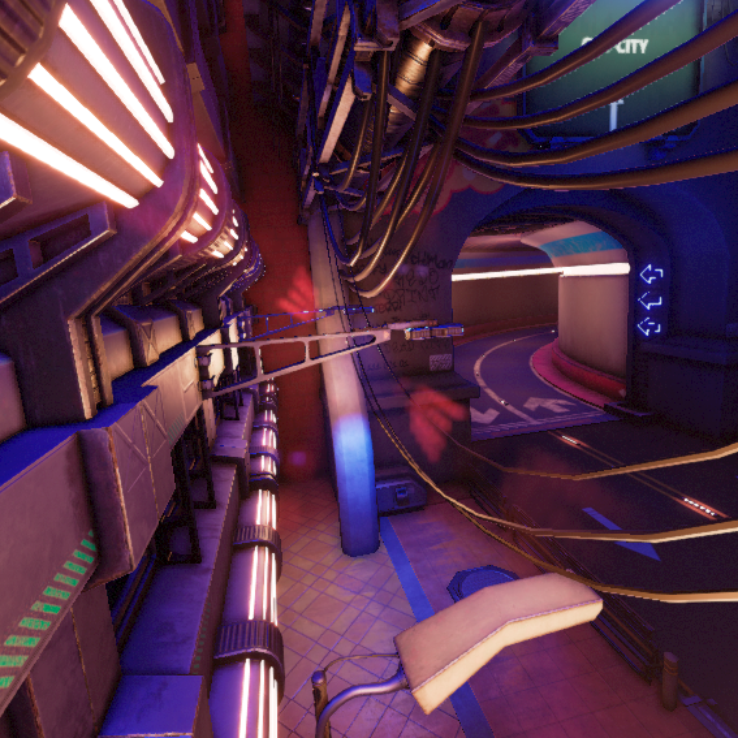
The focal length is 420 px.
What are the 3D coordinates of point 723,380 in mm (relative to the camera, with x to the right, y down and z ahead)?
(16074, 473, 19457)

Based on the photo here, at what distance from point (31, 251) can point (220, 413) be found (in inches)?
309

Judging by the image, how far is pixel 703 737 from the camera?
7.79 metres

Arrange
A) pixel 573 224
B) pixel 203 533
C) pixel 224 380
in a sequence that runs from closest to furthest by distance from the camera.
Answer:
pixel 203 533 < pixel 224 380 < pixel 573 224

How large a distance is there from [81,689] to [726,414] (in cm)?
2518

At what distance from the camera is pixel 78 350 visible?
6.49ft

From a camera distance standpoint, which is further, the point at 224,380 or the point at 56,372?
the point at 224,380

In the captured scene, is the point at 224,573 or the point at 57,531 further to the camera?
the point at 224,573

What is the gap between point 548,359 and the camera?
1538 inches

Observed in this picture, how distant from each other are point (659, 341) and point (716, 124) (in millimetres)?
10128

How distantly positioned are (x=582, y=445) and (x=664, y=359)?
687 centimetres

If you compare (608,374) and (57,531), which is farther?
(608,374)

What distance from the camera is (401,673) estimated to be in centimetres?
274

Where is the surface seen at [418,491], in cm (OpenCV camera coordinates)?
(173, 430, 1507)

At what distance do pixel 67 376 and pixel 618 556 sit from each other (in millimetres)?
14909

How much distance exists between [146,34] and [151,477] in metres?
2.25

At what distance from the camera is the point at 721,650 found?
9.62 metres

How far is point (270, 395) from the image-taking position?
14.0 meters

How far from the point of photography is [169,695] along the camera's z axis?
3.01 m

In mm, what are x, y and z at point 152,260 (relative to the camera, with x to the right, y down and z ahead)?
(-1171, -588, 2194)

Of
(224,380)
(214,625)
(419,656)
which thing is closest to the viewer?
(419,656)

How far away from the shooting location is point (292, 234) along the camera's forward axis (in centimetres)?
1649

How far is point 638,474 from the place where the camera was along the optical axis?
57.1 feet
